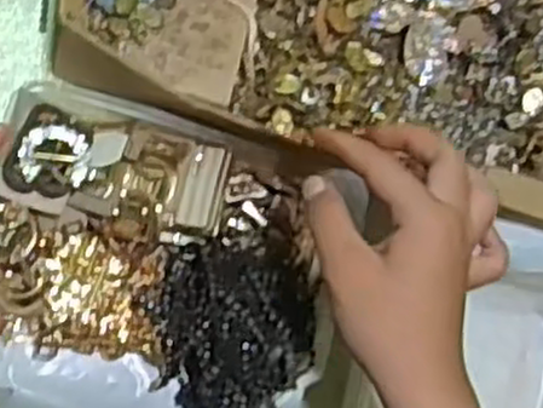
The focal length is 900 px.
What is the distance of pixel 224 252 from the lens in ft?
1.733

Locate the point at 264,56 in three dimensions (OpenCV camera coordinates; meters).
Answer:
(-0.006, -0.088, 0.563)

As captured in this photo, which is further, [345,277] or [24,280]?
[24,280]

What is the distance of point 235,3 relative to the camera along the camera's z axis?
1.843ft

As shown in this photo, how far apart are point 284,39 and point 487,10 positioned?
0.418 ft

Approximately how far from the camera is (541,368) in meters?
0.607

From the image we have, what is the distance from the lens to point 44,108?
0.505 metres

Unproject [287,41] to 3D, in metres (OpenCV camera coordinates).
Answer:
(0.008, -0.097, 0.566)

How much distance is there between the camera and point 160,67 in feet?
1.813

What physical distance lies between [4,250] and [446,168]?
232 mm

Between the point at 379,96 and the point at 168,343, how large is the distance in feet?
0.645

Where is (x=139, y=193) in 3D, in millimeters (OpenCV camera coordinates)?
(-74, -6, 499)

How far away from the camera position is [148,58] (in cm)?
55.2

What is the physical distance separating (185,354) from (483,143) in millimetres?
227

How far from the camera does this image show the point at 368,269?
1.315 ft

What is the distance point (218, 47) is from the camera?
1.825 feet

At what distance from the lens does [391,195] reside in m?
0.415

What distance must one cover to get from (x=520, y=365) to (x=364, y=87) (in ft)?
0.684

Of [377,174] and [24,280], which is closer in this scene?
[377,174]

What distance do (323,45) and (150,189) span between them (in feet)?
0.484
